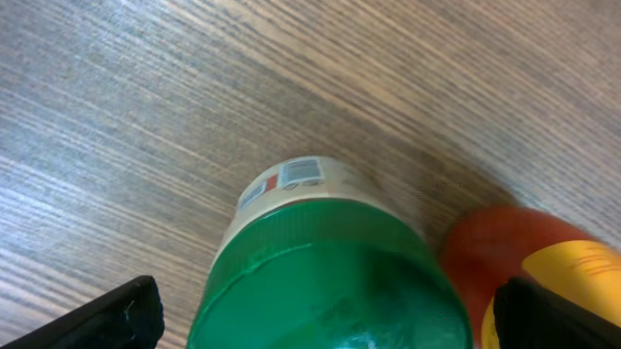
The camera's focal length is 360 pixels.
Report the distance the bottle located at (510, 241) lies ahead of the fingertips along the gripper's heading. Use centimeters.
about 4 cm
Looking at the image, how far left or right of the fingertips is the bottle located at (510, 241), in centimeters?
right 7 cm
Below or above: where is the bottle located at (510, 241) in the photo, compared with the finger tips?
above
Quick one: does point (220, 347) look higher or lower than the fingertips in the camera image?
lower
